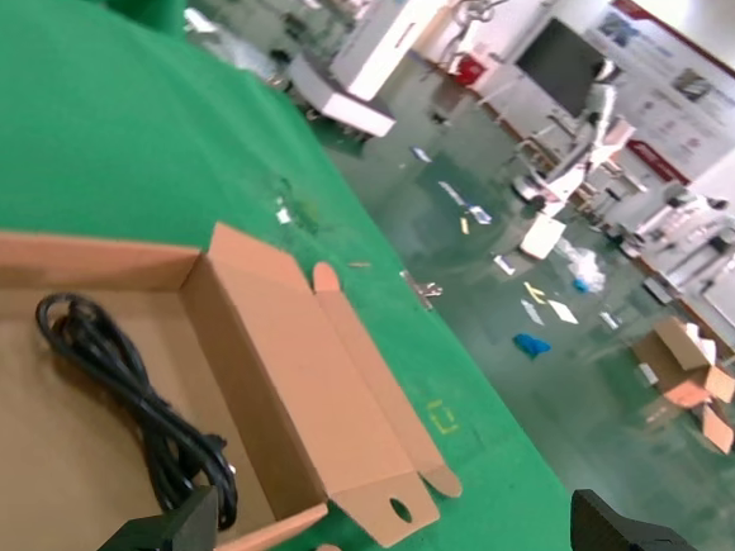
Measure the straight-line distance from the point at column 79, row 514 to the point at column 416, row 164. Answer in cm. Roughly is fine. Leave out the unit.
390
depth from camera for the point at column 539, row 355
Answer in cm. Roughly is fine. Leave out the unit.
288
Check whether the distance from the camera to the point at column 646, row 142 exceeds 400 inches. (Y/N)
N
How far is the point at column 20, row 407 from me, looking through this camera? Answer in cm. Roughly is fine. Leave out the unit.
30
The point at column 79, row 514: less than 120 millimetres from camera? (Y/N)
N
